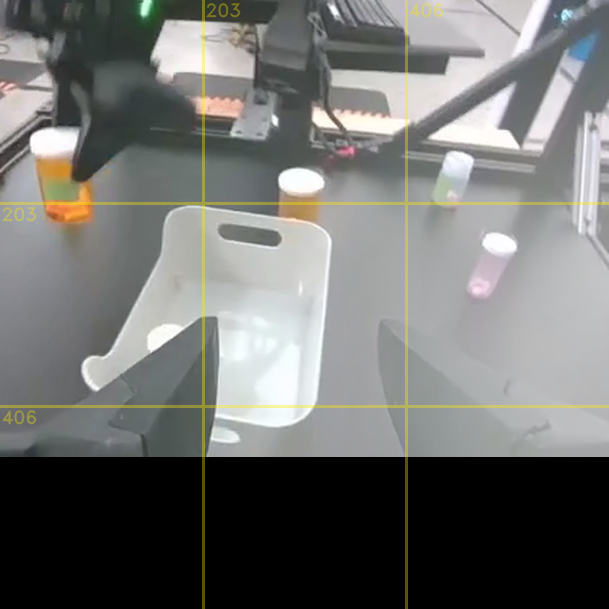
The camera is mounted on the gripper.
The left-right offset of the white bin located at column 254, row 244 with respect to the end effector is 1.5 centimetres to the left.
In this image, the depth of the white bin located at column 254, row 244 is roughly 45.7 centimetres.
